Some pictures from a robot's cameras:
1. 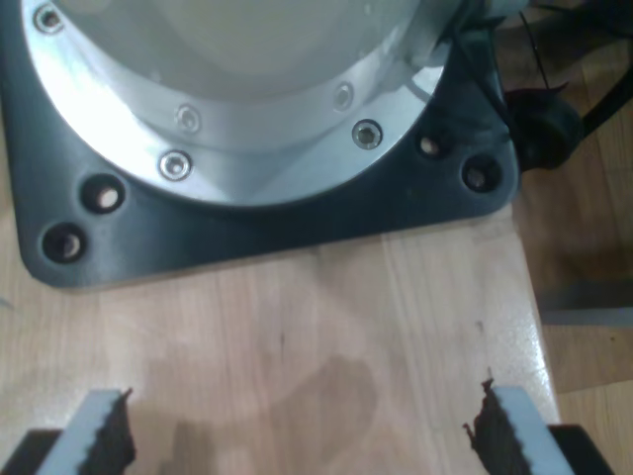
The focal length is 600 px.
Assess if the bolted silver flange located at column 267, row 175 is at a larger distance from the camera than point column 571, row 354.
No.
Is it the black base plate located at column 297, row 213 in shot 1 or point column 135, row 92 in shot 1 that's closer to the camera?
point column 135, row 92 in shot 1
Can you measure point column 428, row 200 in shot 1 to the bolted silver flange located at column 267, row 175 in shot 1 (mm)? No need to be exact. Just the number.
49
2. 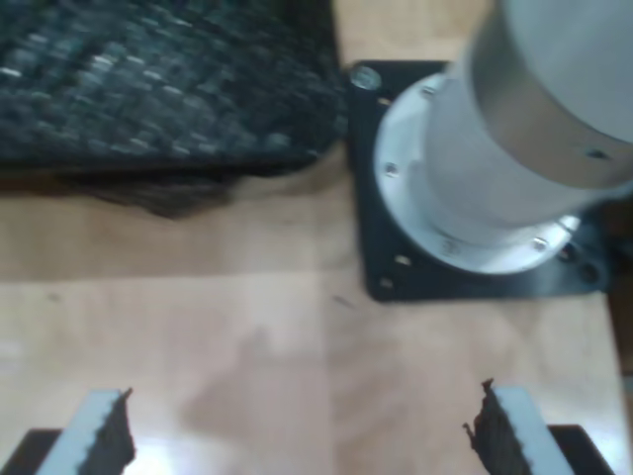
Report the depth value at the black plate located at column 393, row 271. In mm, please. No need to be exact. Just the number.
344
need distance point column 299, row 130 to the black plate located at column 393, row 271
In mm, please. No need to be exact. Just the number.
121
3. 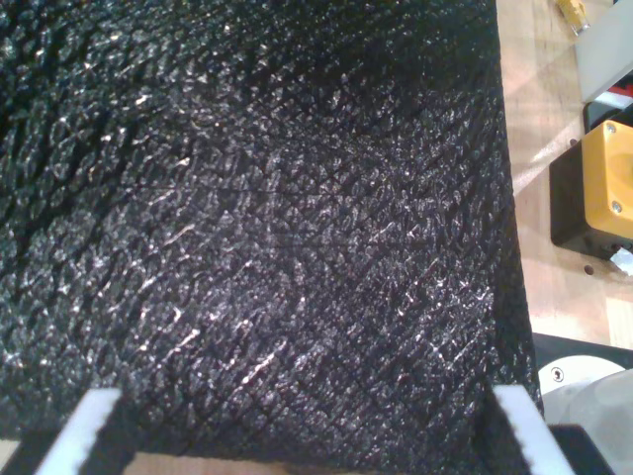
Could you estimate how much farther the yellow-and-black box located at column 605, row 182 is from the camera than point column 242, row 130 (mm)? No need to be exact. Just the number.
99
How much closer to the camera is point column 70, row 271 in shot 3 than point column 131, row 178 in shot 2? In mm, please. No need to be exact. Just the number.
62
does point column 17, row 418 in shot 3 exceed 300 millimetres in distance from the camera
No.
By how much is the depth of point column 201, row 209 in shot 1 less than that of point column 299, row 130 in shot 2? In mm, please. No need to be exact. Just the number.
82
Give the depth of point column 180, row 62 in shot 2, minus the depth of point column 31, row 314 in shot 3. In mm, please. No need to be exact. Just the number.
42
